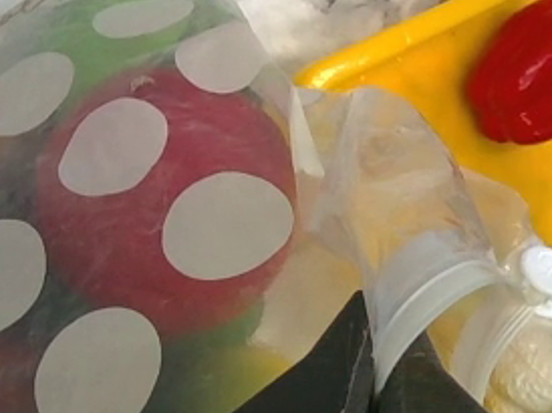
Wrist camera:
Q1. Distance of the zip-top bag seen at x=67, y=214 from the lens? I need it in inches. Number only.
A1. 7.8

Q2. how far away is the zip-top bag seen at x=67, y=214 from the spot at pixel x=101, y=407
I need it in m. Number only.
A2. 0.052

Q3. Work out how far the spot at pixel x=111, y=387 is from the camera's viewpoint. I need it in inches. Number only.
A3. 6.6

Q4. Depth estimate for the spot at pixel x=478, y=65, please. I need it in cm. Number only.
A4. 42.4

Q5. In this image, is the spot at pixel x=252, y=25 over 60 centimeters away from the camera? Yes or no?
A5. no

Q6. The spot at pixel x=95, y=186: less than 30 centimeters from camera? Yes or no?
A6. yes

